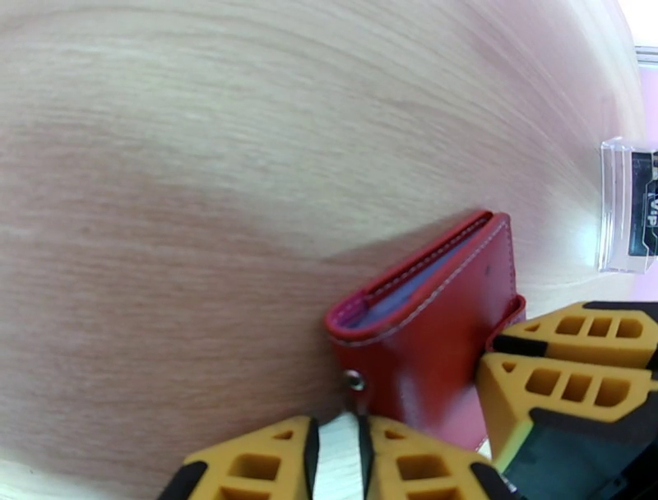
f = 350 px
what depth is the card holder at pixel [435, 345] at 87 millimetres
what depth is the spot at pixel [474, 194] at 107 millimetres
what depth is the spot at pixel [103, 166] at 53 millimetres
